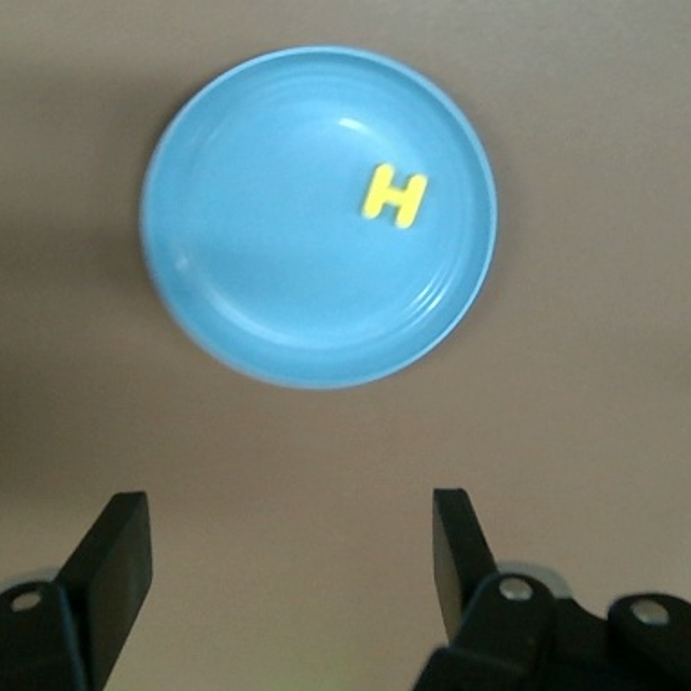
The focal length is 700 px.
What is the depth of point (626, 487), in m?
0.479
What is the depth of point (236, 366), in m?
0.417
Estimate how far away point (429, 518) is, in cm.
48.2
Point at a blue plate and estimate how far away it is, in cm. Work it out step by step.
Pixel: (319, 207)
Edges: (141, 217), (494, 217)
Size in the image = 494 - 141 = 353 px
Physical size ≈ 19.7 cm
Depth = focal length × physical size / size in the image = 700 × 19.7 / 353 = 39.1 cm
